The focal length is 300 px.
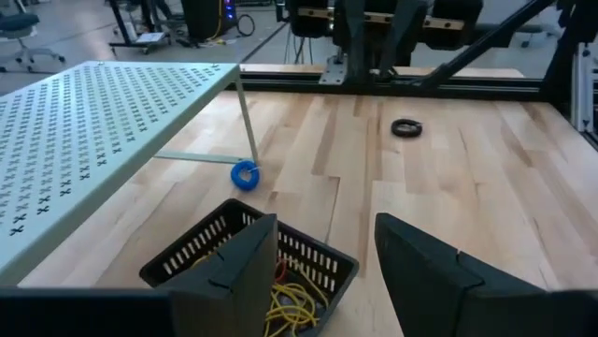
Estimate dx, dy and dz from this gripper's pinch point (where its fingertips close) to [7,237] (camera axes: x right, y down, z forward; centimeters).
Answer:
(-16.7, 1.6, 5.1)

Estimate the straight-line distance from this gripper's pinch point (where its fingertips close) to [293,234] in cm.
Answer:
17.9

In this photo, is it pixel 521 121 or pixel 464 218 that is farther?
pixel 521 121

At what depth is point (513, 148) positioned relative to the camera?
459 mm

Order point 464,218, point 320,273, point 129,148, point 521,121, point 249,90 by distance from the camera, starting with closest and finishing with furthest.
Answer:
point 129,148 < point 320,273 < point 464,218 < point 521,121 < point 249,90

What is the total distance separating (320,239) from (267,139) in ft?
0.767

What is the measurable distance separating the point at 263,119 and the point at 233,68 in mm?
217

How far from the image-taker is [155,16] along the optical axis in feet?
14.291

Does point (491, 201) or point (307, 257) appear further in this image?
point (491, 201)

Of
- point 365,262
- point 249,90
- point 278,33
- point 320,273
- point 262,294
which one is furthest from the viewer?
point 278,33

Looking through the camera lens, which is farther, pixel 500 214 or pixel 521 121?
pixel 521 121

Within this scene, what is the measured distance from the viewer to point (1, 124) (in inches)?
10.71

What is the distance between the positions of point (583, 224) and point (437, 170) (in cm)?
16.4

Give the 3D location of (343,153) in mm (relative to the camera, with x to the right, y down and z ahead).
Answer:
(65, -28, 473)

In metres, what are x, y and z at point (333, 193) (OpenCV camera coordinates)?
(0.042, 0.029, 0.401)

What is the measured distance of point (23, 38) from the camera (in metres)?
4.316

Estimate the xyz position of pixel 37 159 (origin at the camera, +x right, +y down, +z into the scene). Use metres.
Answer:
(-0.196, -0.009, 0.222)

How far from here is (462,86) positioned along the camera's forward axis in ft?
1.991

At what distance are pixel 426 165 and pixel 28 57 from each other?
527.0cm

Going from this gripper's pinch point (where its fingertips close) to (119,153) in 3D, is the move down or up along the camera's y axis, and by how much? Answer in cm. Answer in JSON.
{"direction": "up", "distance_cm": 3.2}

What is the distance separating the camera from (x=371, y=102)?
61.0 centimetres

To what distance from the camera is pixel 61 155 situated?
225 millimetres

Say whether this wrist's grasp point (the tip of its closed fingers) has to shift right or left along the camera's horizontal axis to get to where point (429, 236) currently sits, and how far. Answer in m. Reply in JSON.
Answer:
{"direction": "right", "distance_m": 0.026}

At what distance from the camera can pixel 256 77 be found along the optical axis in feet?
2.359

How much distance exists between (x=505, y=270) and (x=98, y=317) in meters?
0.354

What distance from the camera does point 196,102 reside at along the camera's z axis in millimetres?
295

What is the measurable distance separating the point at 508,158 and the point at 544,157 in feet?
0.166
